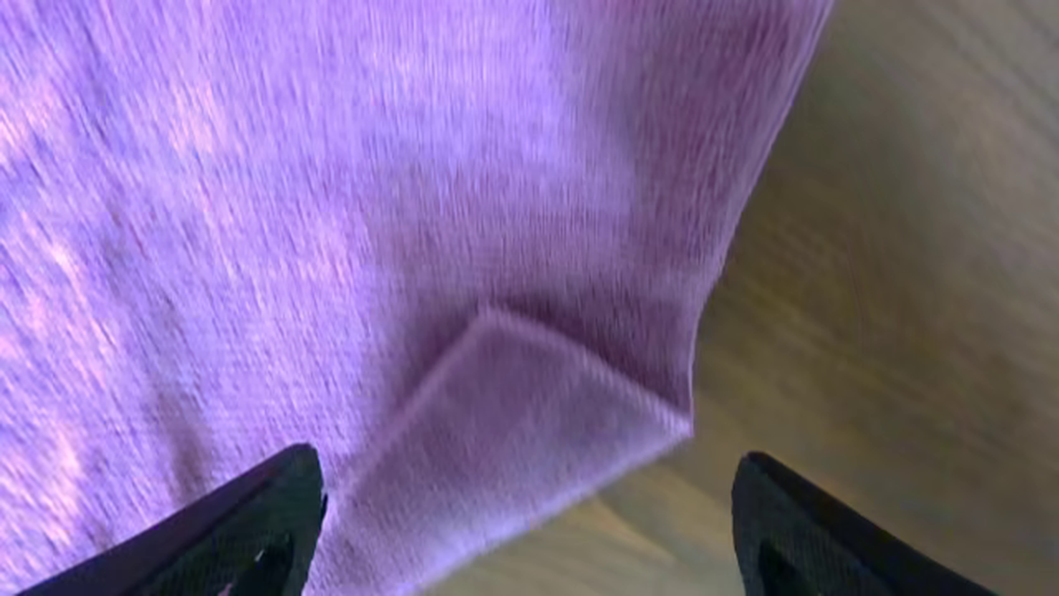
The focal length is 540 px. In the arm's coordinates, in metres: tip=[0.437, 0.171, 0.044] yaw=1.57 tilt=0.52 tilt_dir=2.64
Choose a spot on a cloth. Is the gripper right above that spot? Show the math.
Cloth: pixel (369, 207)
Where the gripper would land: (475, 432)
Gap right in the picture ~ -0.028 m
Gap up in the picture ~ 0.059 m
Picture right, in the arm's axes = (cos(yaw), sin(yaw)) = (cos(1.57), sin(1.57)) = (0.001, 1.000)
Picture up, in the arm's axes = (-sin(yaw), cos(yaw)) = (-1.000, 0.001)
Move = gap right * picture right + gap up * picture up = -0.028 * (0.001, 1.000) + 0.059 * (-1.000, 0.001) = (-0.059, -0.028) m
New position = tip + move = (0.437, 0.171) + (-0.059, -0.028) = (0.378, 0.143) m
Length of the move = sqrt((-0.059)**2 + (-0.028)**2) = 0.065 m
Lined up (within 0.02 m)? 0.065 >= 0.02, so no
